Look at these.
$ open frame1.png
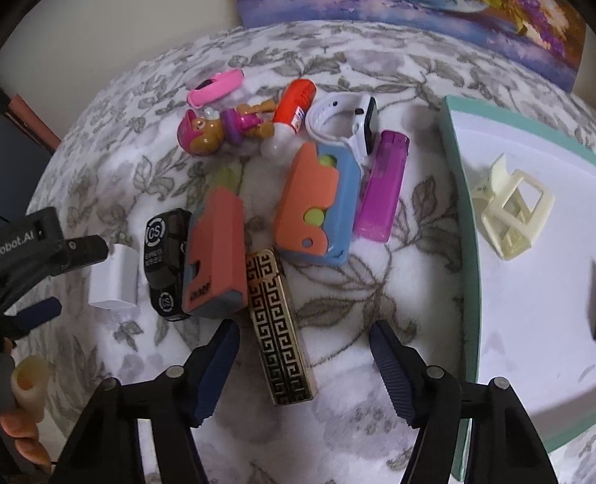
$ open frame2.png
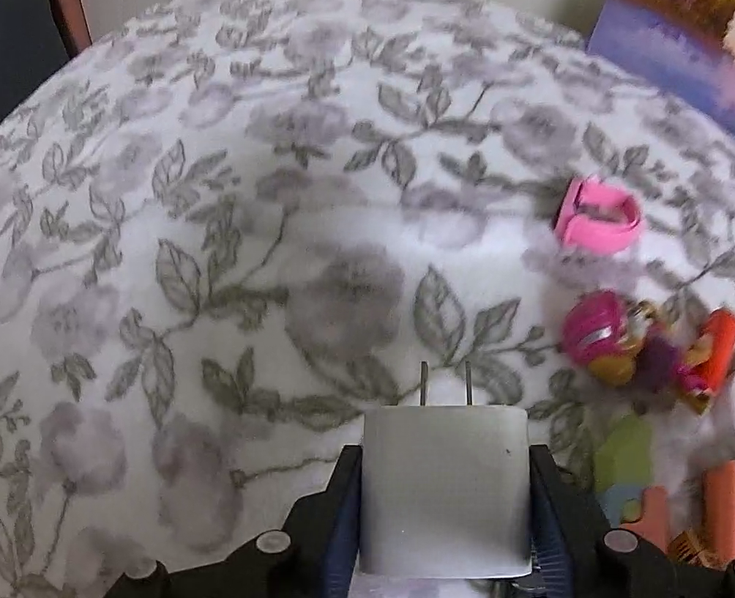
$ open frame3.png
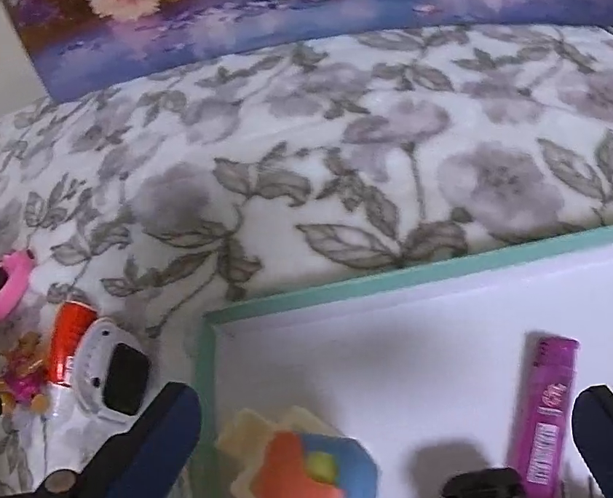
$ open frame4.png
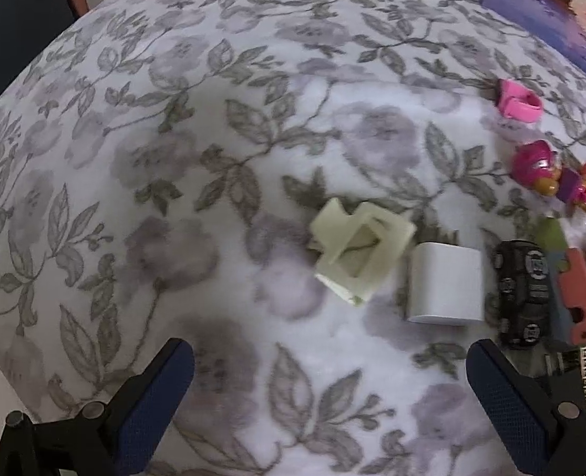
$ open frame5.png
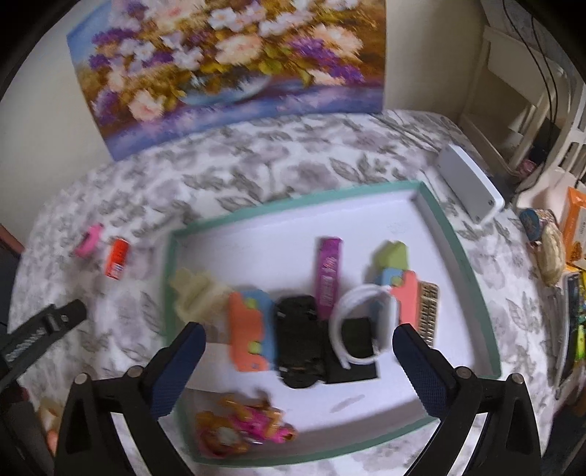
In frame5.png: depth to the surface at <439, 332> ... 18cm.
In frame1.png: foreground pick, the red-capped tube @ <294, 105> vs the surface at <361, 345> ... The surface at <361, 345>.
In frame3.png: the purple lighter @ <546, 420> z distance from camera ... 16cm.
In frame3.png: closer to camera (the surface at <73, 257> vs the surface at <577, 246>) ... The surface at <577, 246>.
